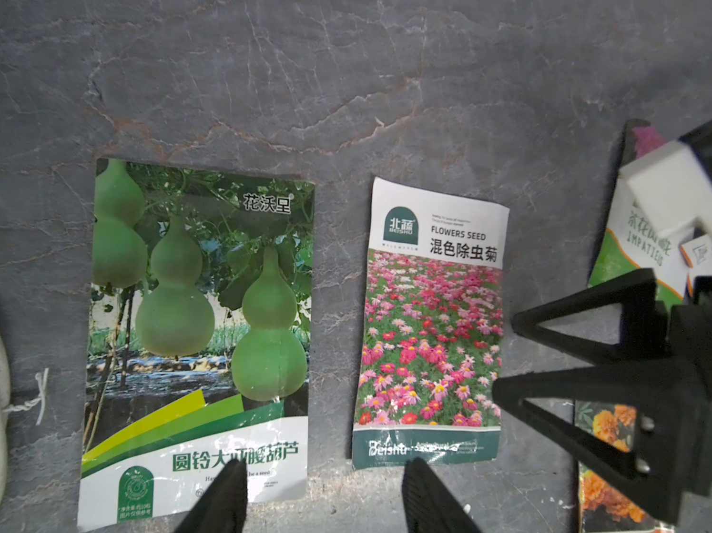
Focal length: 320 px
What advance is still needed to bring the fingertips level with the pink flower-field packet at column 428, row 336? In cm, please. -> 11.5 cm
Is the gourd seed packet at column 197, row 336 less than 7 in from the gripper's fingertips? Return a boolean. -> True
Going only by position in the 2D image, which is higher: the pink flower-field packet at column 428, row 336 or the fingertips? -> The pink flower-field packet at column 428, row 336
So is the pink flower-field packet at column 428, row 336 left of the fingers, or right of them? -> Right
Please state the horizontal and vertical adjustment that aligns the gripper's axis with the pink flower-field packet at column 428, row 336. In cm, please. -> Right by 7.0 cm / down by 3.6 cm
